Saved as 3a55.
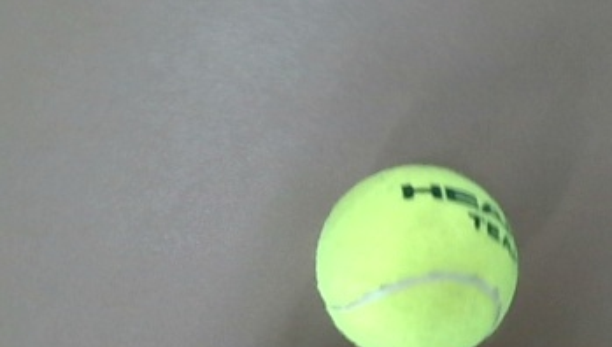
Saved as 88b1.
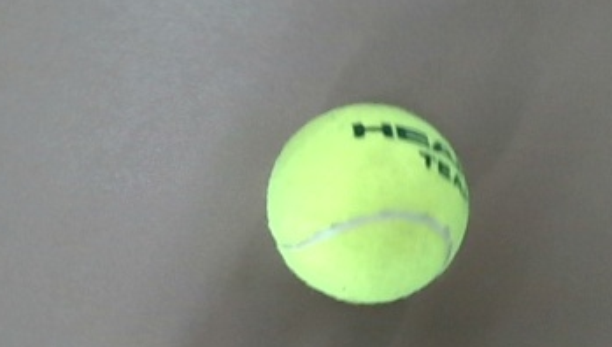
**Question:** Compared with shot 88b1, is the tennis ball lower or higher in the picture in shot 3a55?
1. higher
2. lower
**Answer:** 2. lower

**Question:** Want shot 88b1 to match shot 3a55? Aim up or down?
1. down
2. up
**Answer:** 2. up

